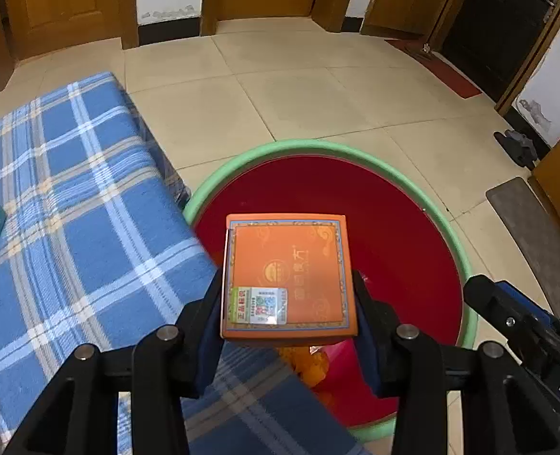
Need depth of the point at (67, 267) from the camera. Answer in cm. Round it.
About 15 cm.

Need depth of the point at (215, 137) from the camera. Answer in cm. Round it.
About 97 cm.

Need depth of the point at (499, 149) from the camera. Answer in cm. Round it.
About 132 cm.

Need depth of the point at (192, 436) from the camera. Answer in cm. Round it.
About 11 cm.

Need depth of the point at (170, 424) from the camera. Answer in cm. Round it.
About 5 cm.

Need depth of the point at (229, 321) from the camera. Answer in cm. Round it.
About 9 cm.

